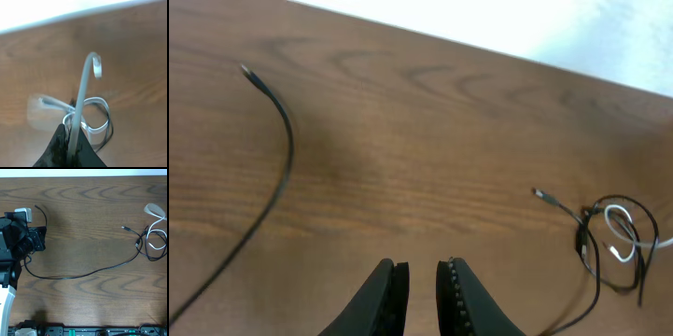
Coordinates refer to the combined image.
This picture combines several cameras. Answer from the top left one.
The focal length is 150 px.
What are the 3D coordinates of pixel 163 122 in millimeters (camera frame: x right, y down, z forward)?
(217, 107, 441)

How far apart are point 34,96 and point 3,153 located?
191mm

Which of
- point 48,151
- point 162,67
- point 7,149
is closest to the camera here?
point 48,151

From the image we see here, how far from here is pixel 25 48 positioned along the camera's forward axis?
1.666 feet

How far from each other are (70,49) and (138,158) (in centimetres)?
37.5

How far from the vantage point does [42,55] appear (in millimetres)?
500

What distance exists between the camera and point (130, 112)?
1.470ft

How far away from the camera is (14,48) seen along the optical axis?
0.509 meters

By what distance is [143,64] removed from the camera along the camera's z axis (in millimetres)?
485

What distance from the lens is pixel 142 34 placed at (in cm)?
51.2

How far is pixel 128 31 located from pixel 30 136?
457 mm

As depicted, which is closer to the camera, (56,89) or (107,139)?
(107,139)

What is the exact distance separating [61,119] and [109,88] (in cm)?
17.0

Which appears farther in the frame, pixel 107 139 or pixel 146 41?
pixel 146 41

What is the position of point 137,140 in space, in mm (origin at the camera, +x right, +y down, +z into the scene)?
(145, 155, 429)

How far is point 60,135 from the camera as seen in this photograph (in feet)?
0.244

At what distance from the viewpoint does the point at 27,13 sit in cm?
49.0
